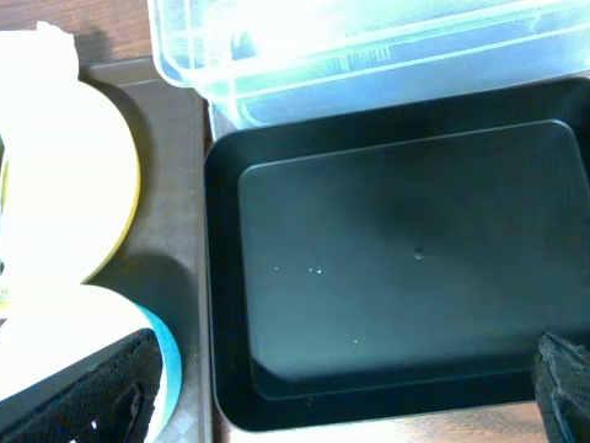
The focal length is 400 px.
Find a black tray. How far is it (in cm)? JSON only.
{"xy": [434, 228], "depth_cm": 28.0}
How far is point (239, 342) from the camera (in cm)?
26.2
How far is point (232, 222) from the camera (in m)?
0.284
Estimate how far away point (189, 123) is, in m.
0.315
